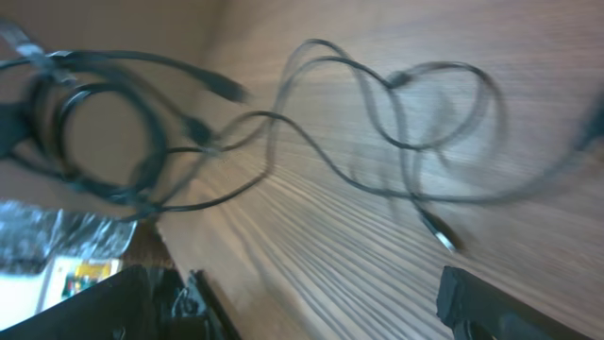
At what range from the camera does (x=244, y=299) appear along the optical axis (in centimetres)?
41.7

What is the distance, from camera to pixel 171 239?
0.748 metres

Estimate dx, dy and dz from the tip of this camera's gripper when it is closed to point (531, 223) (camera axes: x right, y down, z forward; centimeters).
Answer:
(13.9, -0.3, 8.5)

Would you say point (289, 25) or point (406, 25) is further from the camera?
point (289, 25)

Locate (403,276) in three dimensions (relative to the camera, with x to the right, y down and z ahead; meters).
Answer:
(0.082, 0.084, 0.239)

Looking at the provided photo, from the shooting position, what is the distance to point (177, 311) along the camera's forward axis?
1.644 ft

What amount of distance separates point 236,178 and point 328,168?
0.760 ft

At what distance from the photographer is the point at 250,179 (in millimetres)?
478

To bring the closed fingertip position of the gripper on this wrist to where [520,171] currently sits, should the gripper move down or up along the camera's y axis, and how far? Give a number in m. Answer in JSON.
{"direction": "up", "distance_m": 0.033}

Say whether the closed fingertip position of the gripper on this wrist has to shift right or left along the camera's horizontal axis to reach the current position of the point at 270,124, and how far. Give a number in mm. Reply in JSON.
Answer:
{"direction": "left", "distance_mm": 43}

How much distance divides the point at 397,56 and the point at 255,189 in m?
0.268

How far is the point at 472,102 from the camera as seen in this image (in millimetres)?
223

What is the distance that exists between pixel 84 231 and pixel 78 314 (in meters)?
1.646

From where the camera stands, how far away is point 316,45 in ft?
1.328

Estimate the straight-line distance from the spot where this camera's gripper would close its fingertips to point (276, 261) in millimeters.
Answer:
297

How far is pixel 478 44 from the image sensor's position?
22.9cm

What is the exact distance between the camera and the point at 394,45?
0.971ft

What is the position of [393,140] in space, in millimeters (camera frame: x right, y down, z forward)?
(84, -26, 274)

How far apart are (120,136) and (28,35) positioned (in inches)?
10.97

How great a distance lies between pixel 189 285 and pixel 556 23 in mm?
574

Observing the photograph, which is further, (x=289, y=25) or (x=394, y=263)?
(x=289, y=25)

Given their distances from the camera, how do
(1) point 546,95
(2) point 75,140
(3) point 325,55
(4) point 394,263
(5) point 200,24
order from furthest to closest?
(5) point 200,24
(2) point 75,140
(3) point 325,55
(4) point 394,263
(1) point 546,95

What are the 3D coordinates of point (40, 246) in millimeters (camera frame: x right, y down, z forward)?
(-1136, 337, 1328)

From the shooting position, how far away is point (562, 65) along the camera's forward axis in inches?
7.25

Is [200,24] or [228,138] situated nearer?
[228,138]

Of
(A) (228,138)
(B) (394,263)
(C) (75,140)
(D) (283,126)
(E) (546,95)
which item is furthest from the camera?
(C) (75,140)

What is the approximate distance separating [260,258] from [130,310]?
335mm
